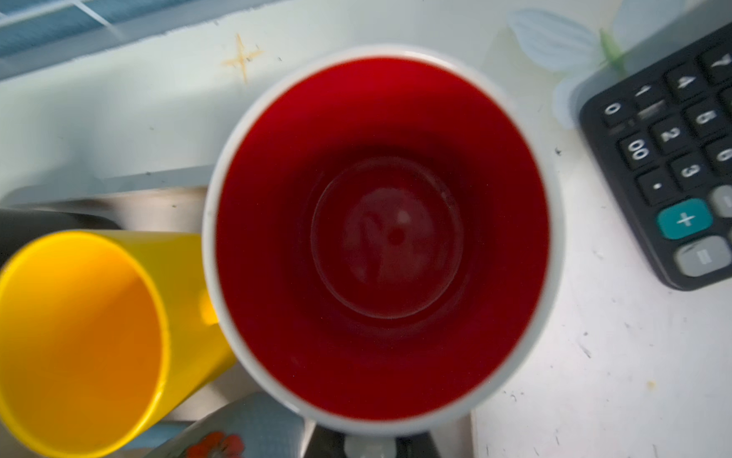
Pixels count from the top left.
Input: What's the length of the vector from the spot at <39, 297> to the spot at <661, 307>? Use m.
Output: Around 0.324 meters, point to point.
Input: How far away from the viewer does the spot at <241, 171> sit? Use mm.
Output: It's 79 millimeters away.
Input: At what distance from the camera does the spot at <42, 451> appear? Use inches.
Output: It's 4.1 inches away.
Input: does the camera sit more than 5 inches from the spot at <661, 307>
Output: yes
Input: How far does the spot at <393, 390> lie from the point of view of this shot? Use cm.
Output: Estimated at 8.1 centimeters.
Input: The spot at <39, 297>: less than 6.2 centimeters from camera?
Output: no
